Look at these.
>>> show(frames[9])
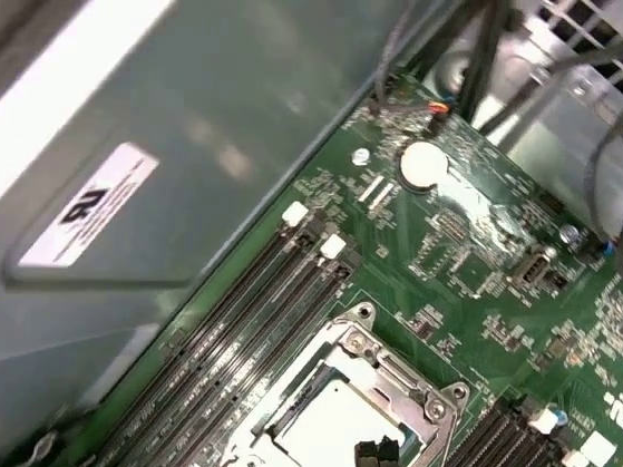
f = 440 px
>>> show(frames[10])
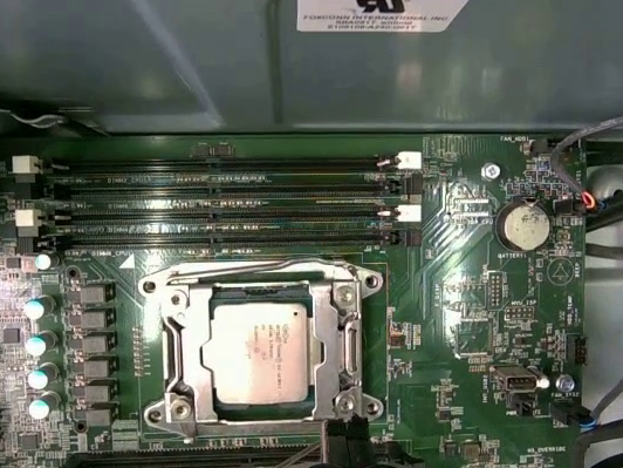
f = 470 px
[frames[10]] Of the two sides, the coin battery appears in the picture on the right.
